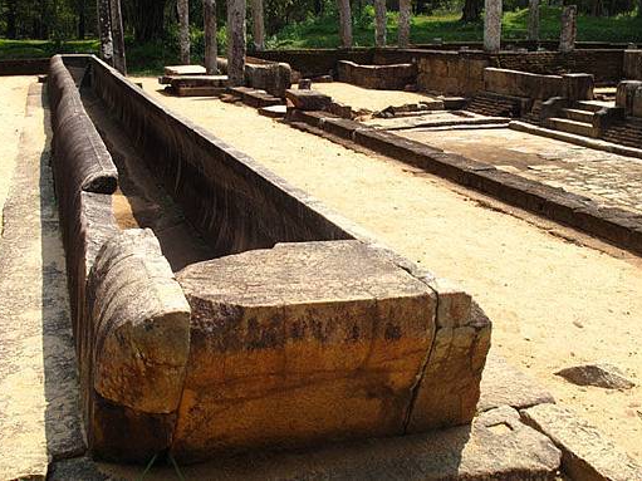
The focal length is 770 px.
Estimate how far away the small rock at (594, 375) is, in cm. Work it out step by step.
Edges: (554, 373), (634, 383)
Real span ≈ 39.7 cm
Span in pixels = √((634 - 554)² + (383 - 373)²) = 81 px
Depth = focal length · real span / span in pixels = 770 · 39.7 / 81 = 377.4 cm
